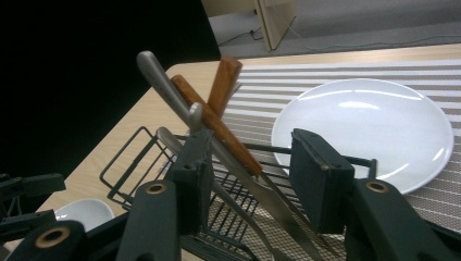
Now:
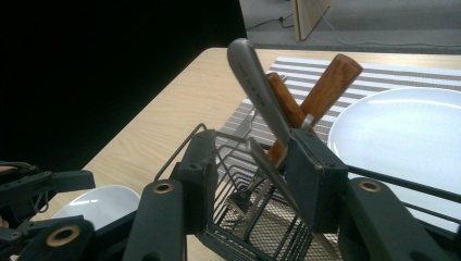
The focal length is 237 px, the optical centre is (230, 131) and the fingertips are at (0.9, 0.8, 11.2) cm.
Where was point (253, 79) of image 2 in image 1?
[159, 81]
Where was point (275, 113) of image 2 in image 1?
[181, 106]
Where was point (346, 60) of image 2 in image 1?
[228, 59]
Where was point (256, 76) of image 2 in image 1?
[160, 78]
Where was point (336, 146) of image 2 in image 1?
[278, 138]
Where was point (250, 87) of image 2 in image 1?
[159, 88]
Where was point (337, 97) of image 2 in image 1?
[230, 89]
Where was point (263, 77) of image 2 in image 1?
[166, 79]
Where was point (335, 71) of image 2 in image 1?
[222, 68]
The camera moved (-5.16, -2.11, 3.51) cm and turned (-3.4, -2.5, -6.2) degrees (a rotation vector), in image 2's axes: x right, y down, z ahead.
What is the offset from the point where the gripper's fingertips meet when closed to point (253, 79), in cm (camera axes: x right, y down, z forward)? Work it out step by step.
Same point in image 1: (159, 81)
Lens distortion: small
Corrected for the turn = (159, 81) rotated by (3.4, 2.5, 6.2) degrees = (176, 60)
Shift in x = 176 - 253 = -77 px
Pixels from centre = 176 - 230 = -54 px
Depth = (focal length × move right - pixels from centre × move ahead) / shift = (237 × (-5.16) - (-54) × 3.51) / (-77) = (-1222.92 - (-189.54)) / (-77) = -1033.38 / (-77) = 13.4 cm
Right of the camera = (x - centre x) × depth / focal length = (253 - 230) × 13.4 / 237 = 1.3 cm
Down from the camera = (y - centre y) × depth / focal length = (79 - 131) × 13.4 / 237 = -2.9 cm
Offset = (right, down, depth) - fingertips = (1.3, -2.9, 13.4) - (0.9, 0.8, 11.2) = (0.4, -3.7, 2.2) cm
Would the fingertips close on that exact spot? no
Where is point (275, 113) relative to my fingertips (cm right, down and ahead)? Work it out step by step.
Same point in image 1: (181, 106)
Lens distortion: small
Corrected for the turn = (181, 106) rotated by (3.4, 2.5, 6.2) degrees = (195, 87)
Shift in x = 195 - 275 = -80 px
Pixels from centre = 195 - 230 = -35 px
Depth = (focal length × move right - pixels from centre × move ahead) / shift = (237 × (-5.16) - (-35) × 3.51) / (-80) = (-1222.92 - (-122.85)) / (-80) = -1100.07 / (-80) = 13.8 cm
Right of the camera = (x - centre x) × depth / focal length = (275 - 230) × 13.8 / 237 = 2.6 cm
Down from the camera = (y - centre y) × depth / focal length = (113 - 131) × 13.8 / 237 = -1.0 cm
Offset = (right, down, depth) - fingertips = (2.6, -1.0, 13.8) - (0.9, 0.8, 11.2) = (1.7, -1.8, 2.6) cm
Would the fingertips close on that exact spot? no
